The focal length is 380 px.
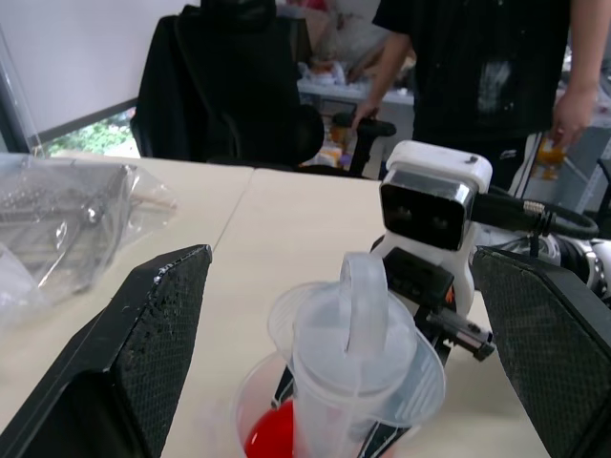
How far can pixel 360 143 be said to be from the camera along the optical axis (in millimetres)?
1234

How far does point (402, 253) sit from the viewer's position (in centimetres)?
21.5

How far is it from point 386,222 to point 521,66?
950mm

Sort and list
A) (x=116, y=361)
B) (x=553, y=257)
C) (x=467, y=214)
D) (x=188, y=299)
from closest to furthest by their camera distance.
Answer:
(x=116, y=361) → (x=188, y=299) → (x=467, y=214) → (x=553, y=257)

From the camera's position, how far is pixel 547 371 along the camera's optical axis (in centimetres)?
7.1

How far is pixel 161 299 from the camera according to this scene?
72mm

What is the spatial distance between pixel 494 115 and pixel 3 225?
1.026 metres

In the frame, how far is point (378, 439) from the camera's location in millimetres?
156

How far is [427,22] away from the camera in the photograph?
94.5cm

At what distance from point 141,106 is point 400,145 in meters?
1.085

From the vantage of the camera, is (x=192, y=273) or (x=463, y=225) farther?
(x=463, y=225)

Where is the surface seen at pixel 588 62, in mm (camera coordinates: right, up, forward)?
(646, 394, 860)

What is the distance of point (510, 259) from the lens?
3.46 inches

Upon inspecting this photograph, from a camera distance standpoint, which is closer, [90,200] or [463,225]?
[463,225]

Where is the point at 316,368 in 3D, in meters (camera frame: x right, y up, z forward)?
(0.003, -0.043, 0.118)

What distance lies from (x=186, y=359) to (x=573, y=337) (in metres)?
0.075

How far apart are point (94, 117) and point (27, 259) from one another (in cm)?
87.8

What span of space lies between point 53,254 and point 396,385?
0.371 metres

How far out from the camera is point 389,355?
0.384 ft

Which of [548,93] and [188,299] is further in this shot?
[548,93]

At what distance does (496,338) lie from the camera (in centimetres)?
9.1

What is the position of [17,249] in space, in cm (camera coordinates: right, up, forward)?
(-26.2, -1.5, 33.6)

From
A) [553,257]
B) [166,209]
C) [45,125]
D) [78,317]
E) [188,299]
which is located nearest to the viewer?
[188,299]
